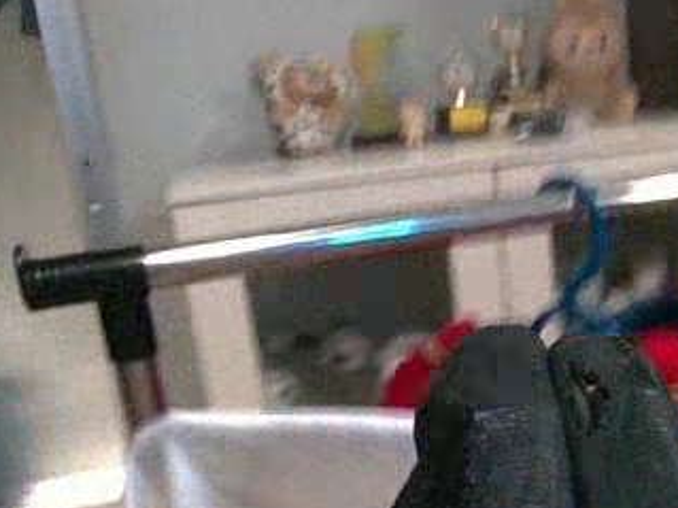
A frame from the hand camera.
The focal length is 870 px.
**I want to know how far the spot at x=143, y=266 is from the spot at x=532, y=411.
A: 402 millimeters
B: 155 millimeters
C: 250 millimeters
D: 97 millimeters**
A

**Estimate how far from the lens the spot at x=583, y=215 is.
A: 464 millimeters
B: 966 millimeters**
A

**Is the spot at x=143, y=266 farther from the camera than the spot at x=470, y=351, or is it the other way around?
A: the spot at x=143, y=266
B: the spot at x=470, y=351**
A

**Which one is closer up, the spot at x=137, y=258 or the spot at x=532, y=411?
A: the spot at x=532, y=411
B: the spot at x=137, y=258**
A

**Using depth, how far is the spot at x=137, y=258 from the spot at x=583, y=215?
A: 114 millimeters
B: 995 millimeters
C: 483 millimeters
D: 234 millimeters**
D

